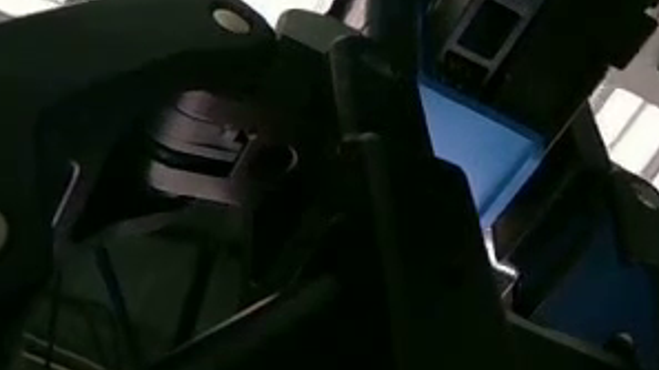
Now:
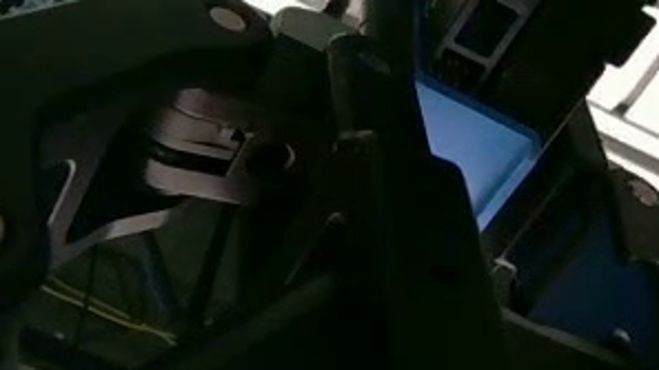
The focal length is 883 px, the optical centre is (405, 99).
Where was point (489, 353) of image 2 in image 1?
on the gripper
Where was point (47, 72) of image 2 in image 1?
on the gripper
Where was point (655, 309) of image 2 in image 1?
on the gripper
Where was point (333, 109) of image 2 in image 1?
on the gripper
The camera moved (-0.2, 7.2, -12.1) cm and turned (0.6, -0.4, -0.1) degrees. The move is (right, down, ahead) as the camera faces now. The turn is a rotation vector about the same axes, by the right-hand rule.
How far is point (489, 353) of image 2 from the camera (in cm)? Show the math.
In image 1: it moves with the camera, so can't triangulate
Estimated depth ≈ 7.8 cm
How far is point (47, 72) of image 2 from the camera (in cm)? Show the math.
In image 1: it moves with the camera, so can't triangulate
Estimated depth ≈ 8.9 cm
